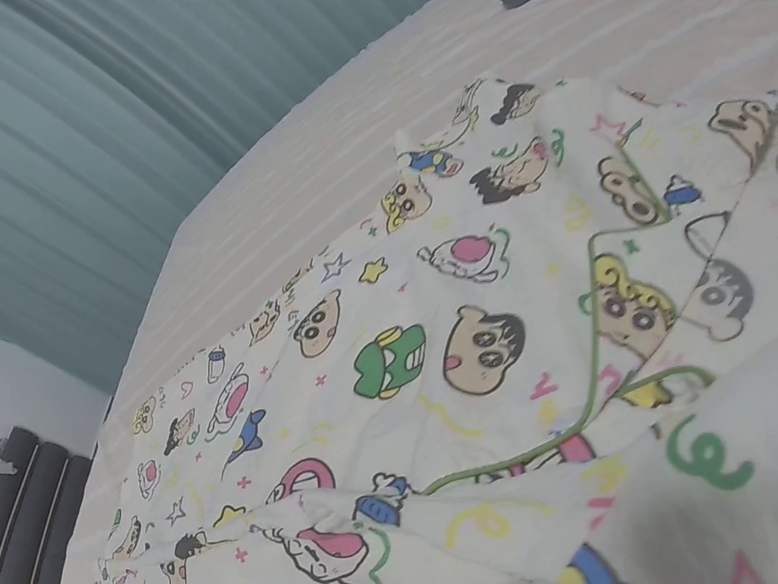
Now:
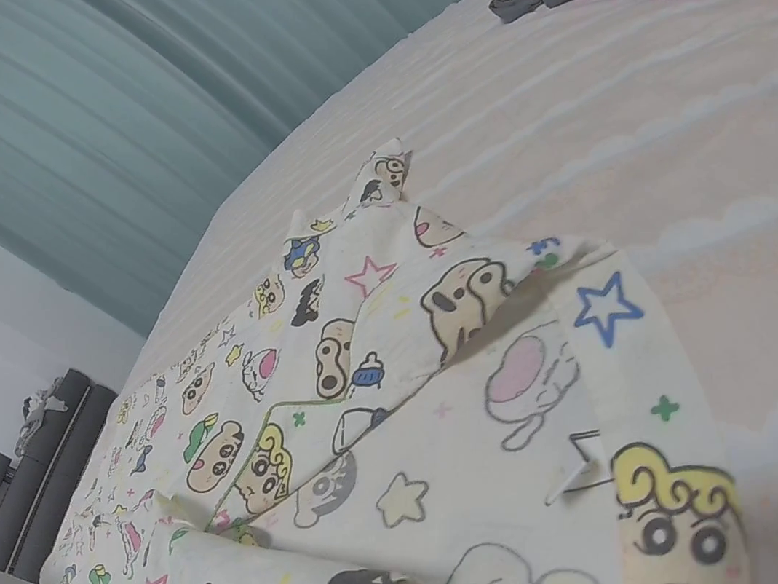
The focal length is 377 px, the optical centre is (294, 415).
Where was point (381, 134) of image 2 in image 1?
[429, 90]
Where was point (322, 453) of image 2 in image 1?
[691, 269]
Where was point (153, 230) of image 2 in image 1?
[99, 267]
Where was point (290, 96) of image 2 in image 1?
[241, 117]
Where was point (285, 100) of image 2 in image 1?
[237, 121]
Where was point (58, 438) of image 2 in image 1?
[10, 504]
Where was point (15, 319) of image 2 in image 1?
out of view
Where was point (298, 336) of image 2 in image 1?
[512, 207]
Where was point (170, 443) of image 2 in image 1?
[302, 395]
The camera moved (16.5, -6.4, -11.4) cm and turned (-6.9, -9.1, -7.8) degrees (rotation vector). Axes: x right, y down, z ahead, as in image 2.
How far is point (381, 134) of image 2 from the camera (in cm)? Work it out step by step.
Match in image 1: (429, 90)
Lens distortion: too large to triangulate
Depth by eye ≈ 38.0 cm
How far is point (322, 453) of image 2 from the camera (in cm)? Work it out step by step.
Match in image 1: (691, 269)
Lens distortion: too large to triangulate
Depth by eye ≈ 17.9 cm
